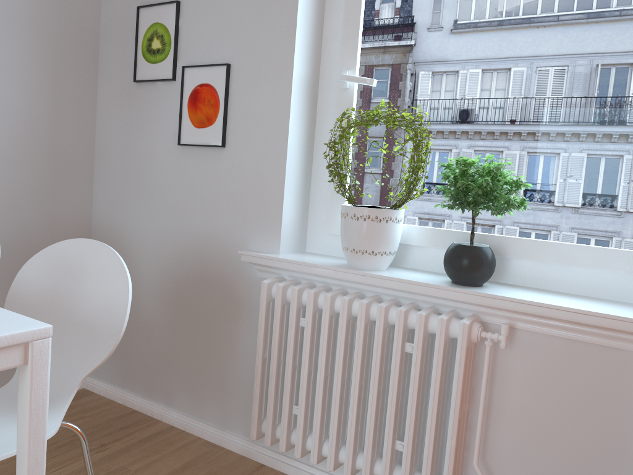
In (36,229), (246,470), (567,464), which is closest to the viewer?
(567,464)

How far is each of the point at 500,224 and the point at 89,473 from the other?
1.40 metres

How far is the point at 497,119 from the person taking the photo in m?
1.76

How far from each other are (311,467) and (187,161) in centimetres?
128

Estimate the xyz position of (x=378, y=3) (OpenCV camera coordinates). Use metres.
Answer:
(0.28, -0.82, 1.97)

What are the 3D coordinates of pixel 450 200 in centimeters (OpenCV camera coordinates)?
(48, -10, 174)

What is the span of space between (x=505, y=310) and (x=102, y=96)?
1.99 metres

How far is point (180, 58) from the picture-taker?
2271 millimetres

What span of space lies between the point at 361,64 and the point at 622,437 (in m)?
1.44

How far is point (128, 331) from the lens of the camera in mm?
2505

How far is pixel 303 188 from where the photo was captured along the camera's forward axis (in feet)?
6.98

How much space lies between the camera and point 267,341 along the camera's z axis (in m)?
1.96

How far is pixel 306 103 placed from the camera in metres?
2.07

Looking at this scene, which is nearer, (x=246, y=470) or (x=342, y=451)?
(x=342, y=451)

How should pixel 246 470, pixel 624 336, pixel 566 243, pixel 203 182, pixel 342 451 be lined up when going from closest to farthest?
pixel 624 336, pixel 566 243, pixel 342 451, pixel 246 470, pixel 203 182

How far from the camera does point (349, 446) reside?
5.74 ft

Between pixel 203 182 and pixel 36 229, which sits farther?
pixel 36 229

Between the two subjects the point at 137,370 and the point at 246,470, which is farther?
the point at 137,370

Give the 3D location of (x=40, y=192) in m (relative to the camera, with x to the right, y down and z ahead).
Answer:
(-1.13, -0.17, 2.39)

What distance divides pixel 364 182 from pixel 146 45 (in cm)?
114

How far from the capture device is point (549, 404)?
1.55m

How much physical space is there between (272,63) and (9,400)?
4.54 ft

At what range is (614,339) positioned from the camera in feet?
4.75
